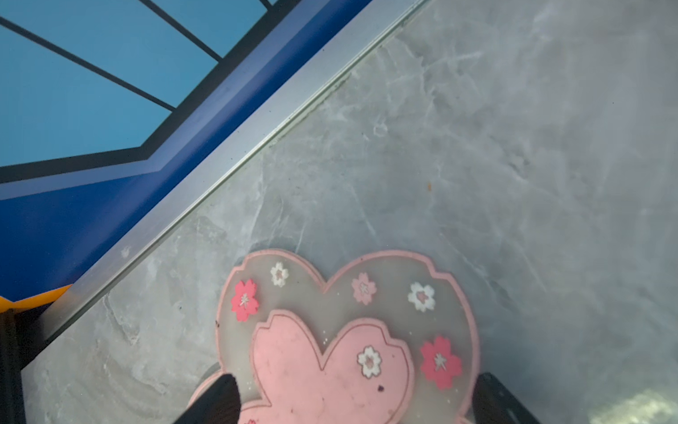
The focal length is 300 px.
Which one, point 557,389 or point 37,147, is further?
point 37,147

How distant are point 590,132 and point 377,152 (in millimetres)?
76

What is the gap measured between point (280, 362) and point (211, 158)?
12.6 cm

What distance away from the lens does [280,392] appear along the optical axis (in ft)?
0.43

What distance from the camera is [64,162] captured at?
16.7cm

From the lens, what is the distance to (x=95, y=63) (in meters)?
0.14

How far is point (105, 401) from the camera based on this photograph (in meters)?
0.18

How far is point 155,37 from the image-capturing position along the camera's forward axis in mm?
139

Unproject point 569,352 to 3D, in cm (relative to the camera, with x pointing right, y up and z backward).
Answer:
(7.3, -4.2, -9.0)

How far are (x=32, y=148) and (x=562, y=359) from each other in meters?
0.24

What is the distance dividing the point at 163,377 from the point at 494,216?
0.18 m

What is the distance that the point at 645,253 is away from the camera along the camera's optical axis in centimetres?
8.6

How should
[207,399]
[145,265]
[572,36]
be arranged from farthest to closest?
[145,265]
[572,36]
[207,399]

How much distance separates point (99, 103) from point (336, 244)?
13.0 cm

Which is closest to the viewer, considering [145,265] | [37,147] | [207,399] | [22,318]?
[207,399]

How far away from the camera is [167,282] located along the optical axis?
175 millimetres

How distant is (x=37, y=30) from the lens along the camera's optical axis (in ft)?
0.39

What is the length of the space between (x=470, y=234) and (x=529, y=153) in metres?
0.03

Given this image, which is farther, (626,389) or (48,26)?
(48,26)

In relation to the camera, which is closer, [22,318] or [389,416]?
[389,416]

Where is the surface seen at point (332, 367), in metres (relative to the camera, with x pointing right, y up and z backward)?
(-0.002, -0.060, -0.123)

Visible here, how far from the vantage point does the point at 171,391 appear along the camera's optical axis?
0.16m

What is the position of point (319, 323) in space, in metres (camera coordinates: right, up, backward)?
(-0.008, -0.045, -0.129)
